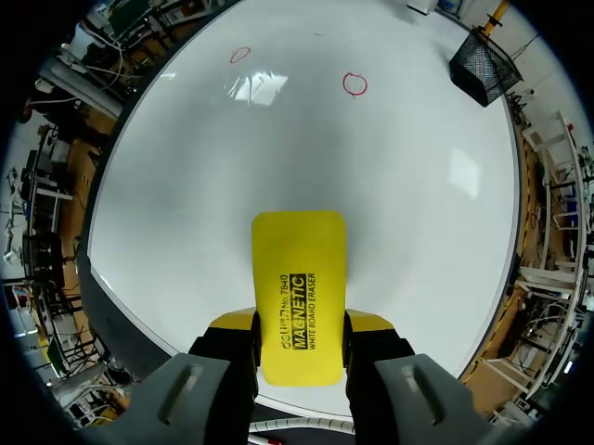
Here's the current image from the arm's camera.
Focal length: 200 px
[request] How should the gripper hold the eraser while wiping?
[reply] Firmly by its sides, felt against the board
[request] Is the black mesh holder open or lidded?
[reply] Open, with no lid
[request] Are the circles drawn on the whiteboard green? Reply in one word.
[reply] Red
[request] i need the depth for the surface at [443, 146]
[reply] 15.2 cm
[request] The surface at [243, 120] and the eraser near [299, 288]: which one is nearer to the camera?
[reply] the eraser near [299, 288]
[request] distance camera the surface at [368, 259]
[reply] 15.2 cm
